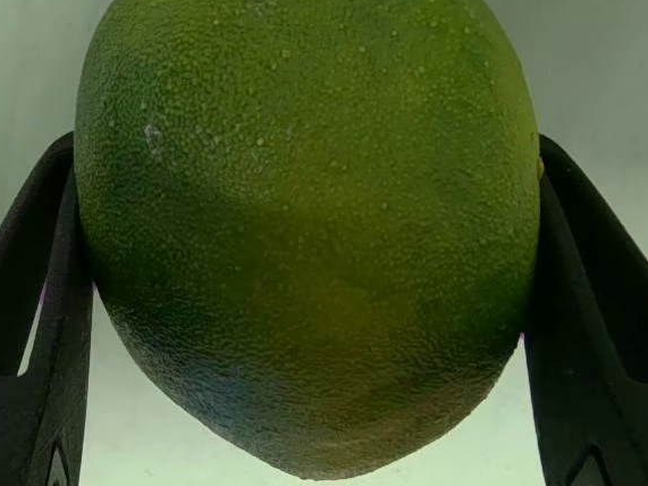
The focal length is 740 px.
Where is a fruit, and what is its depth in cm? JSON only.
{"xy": [309, 133], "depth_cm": 8.5}
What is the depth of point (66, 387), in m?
0.089
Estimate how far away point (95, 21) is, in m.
0.133
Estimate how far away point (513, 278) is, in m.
0.093
